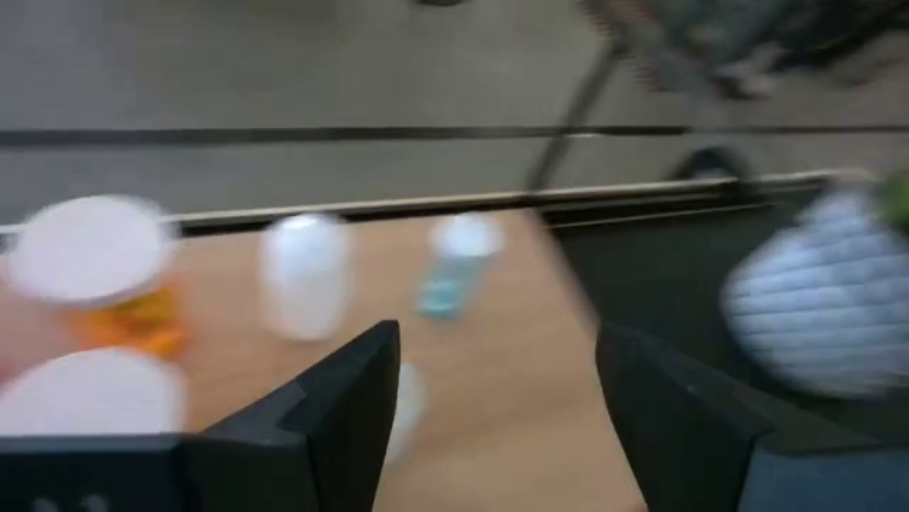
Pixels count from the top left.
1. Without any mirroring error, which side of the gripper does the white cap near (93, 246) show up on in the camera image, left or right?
left
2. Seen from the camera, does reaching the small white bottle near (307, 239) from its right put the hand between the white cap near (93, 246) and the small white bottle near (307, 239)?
no
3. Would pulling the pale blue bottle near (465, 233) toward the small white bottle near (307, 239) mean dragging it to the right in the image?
no
